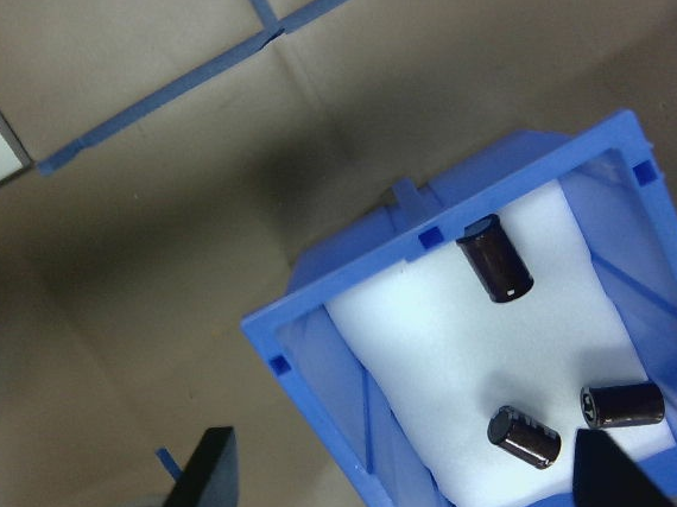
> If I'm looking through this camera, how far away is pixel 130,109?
0.323 m
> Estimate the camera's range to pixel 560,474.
0.371 m
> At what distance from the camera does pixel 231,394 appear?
0.373 m
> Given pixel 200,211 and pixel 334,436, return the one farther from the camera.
pixel 200,211
